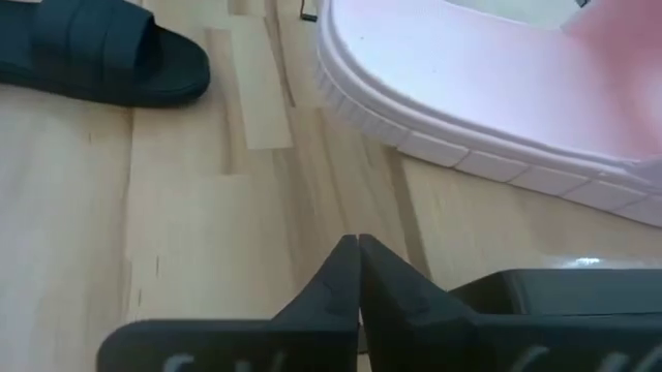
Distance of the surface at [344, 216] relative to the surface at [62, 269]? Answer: Straight line: 203 mm.
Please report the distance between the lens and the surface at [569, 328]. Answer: Depth: 35 mm.
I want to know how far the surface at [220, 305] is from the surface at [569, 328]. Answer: Around 226 mm, point to point.
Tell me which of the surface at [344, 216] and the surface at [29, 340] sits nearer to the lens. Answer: The surface at [29, 340], by the look of it.
